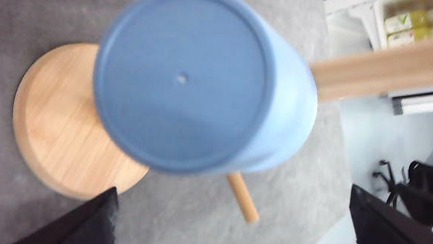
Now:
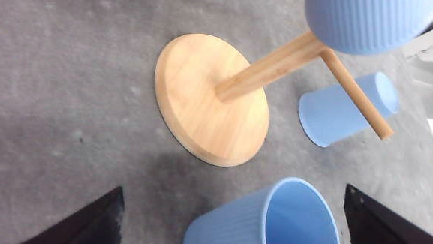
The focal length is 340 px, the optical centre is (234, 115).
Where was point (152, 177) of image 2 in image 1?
[9, 234]
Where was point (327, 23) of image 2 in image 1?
hidden
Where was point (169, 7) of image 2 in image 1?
[38, 11]
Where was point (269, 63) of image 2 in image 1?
hidden
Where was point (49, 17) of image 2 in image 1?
out of view
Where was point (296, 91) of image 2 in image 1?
hidden
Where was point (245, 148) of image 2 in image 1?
[129, 176]
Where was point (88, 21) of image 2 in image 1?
out of view
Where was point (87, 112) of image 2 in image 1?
out of view
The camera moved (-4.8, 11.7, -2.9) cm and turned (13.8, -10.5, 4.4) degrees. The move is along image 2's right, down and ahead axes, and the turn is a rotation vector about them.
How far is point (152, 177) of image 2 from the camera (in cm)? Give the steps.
Same point in image 1: (9, 234)
Lens distortion: small
Without the rotation = (9, 234) rotated by (-13.8, 10.5, -4.4) degrees = (82, 334)
Shift in y = 334 − 177 = 157 px
Pixels from centre = 334 − 115 = 219 px
Depth = (focal length × move down − pixels from centre × move ahead) ÷ shift = (340 × 11.7 − 219 × (-2.9)) ÷ 157 = (3978 − (-635.1)) ÷ 157 = 4613.1 ÷ 157 = 29.4 cm
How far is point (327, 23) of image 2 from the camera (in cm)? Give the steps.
Same point in image 1: hidden, so can't triangulate
Depth ≈ 20.7 cm
